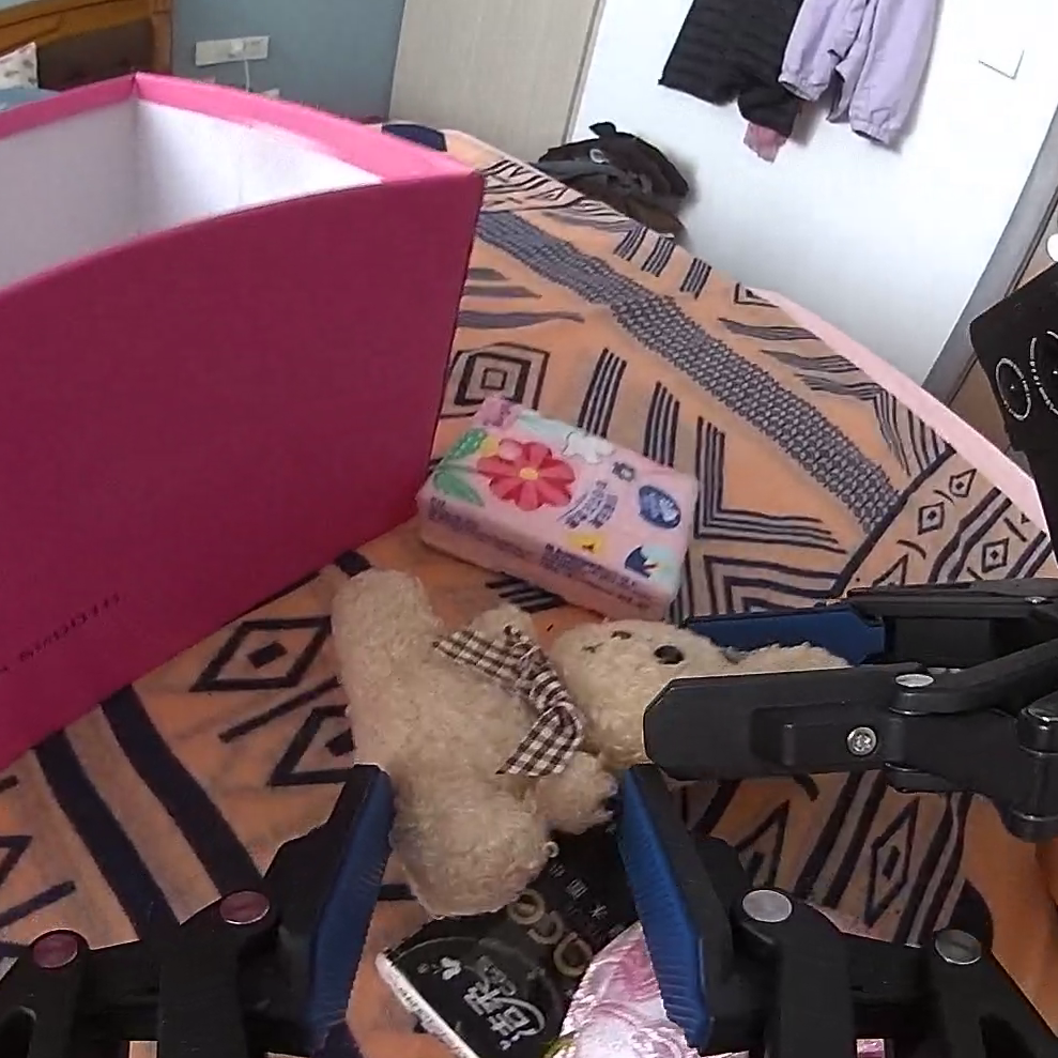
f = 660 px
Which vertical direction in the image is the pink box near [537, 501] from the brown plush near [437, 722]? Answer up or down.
up
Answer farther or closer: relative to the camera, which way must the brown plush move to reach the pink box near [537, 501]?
farther
